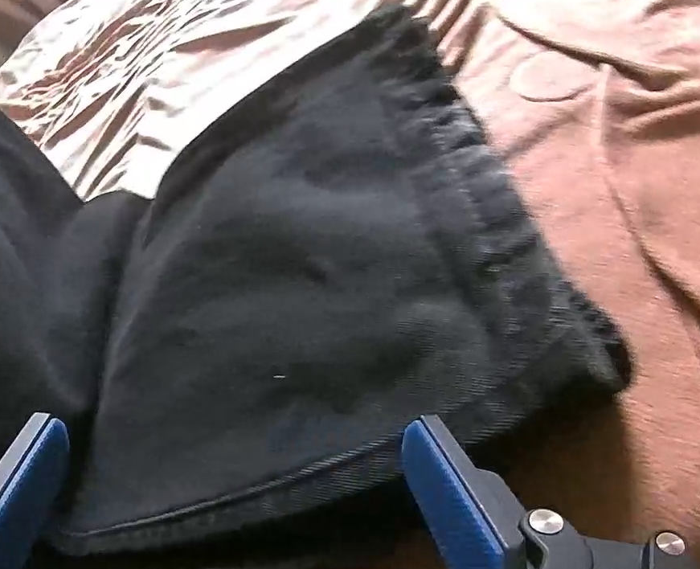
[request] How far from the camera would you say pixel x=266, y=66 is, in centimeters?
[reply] Roughly 44.7cm from the viewpoint.
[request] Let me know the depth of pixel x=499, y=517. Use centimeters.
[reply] The depth is 8.4cm.
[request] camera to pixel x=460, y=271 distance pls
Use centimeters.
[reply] Somewhere near 17.3cm.
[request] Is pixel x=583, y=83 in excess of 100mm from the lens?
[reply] Yes.
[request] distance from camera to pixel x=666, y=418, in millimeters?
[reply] Depth: 144mm.
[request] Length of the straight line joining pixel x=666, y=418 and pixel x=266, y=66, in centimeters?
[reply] Around 43.2cm, point to point.
